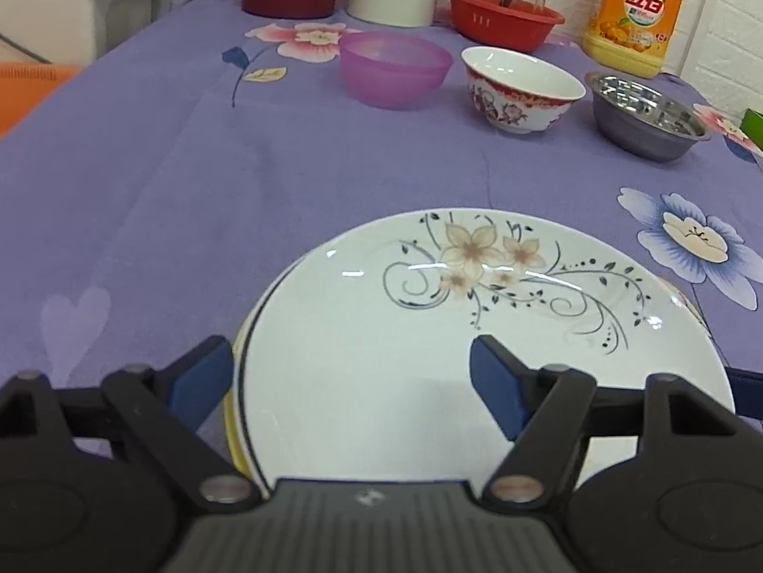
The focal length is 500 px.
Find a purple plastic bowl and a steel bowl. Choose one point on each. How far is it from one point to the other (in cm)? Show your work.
Purple plastic bowl: pixel (390, 70), depth ≈ 37.9 cm
Steel bowl: pixel (656, 127), depth ≈ 38.6 cm
Offset in the image plane ≈ 24.0 cm
Depth offset = 38.6 - 37.9 = 0.7 cm
Total distance = √(offset in the image plane² + depth offset²) = √(24.0² + 0.7²) = 24.0 cm
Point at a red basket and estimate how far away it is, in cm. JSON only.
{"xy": [519, 28], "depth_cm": 62.2}
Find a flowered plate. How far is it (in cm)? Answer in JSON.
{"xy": [352, 356], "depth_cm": 17.6}
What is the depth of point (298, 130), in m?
0.355
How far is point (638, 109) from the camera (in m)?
0.471
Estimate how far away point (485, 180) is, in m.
0.341
